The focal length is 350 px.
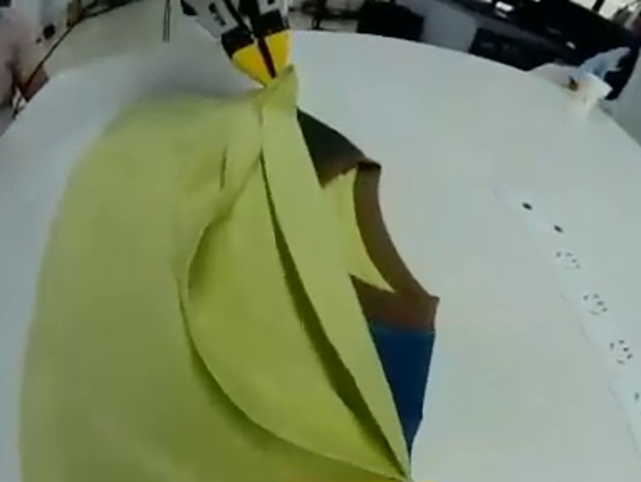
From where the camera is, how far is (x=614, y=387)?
0.155 metres

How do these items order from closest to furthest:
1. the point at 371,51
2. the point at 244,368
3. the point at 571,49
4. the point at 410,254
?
the point at 244,368, the point at 410,254, the point at 371,51, the point at 571,49

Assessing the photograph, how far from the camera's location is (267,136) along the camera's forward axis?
263 mm

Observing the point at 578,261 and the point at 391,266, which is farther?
the point at 578,261

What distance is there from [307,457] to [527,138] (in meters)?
0.415

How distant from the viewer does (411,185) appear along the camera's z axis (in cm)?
25.9

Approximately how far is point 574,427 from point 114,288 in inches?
10.33

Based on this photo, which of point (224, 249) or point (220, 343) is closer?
point (220, 343)

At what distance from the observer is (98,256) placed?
0.586 feet

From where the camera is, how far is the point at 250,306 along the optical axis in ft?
0.544

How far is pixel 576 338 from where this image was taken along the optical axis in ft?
0.588

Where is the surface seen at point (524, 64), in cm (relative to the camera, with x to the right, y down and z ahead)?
(112.0, -115.3, 172.0)

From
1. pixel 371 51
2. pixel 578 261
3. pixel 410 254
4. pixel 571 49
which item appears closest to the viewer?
pixel 410 254

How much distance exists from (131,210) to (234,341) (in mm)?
117

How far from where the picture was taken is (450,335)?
0.571 ft

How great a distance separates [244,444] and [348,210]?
0.495 feet

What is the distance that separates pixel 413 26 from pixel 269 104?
2.362m

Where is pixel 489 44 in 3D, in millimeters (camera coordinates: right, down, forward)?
(858, -1193, 1665)

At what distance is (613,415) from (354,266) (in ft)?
0.613

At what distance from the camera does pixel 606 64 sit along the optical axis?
1200 millimetres

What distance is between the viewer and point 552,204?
0.279 meters

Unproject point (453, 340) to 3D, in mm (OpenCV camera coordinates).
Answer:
(70, 51, 172)

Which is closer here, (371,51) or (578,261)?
(578,261)
